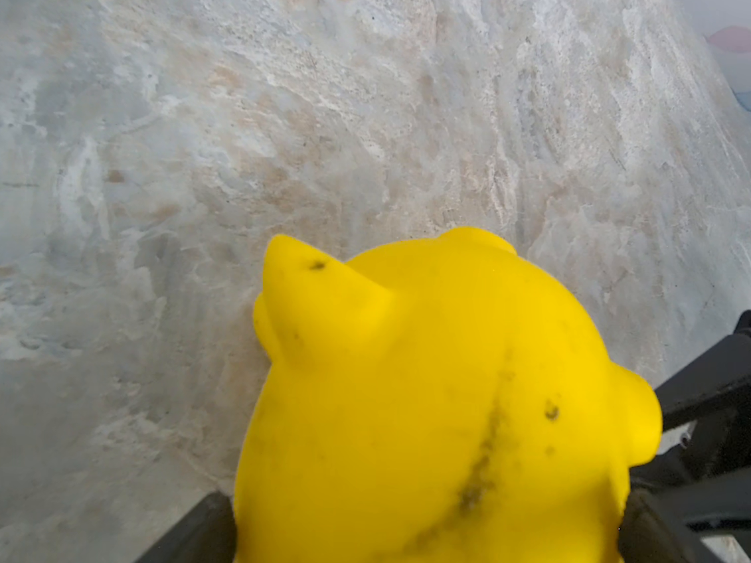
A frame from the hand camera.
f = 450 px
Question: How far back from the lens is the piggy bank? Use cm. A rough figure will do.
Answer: Depth: 8 centimetres.

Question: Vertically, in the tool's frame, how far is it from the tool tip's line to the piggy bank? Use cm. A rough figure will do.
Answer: Estimate: 2 centimetres up.

